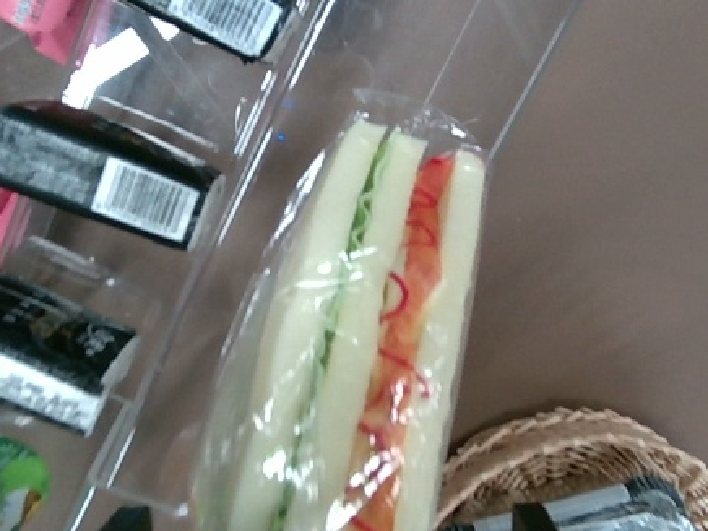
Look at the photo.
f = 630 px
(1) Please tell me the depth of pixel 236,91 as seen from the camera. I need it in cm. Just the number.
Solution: 34.9
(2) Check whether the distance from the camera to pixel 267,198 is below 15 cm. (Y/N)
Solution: N.
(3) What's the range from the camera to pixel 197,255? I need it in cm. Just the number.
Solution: 37.1
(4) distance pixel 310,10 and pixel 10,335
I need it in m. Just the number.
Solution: 0.221
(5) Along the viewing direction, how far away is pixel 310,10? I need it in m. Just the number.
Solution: 0.342
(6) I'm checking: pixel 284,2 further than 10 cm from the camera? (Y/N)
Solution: Y.
